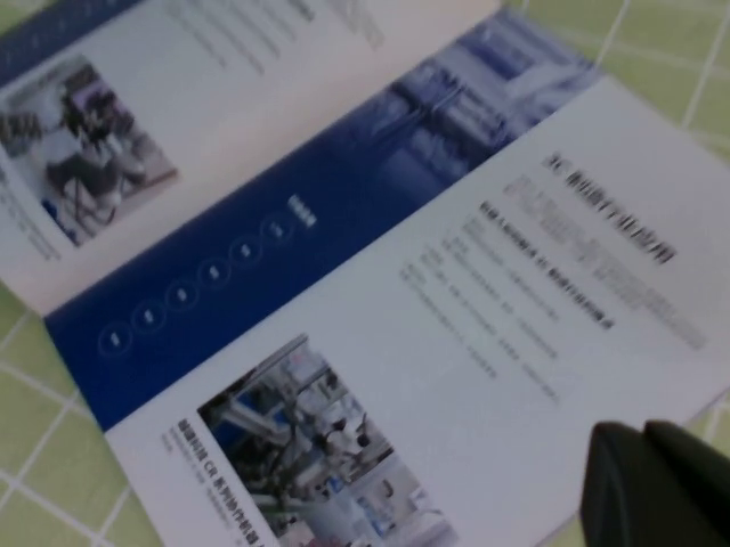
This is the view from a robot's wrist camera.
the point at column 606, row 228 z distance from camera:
11.3 inches.
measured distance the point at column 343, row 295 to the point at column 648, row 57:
7.1 inches.
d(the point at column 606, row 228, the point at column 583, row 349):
2.1 inches.
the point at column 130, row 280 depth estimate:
12.5 inches.
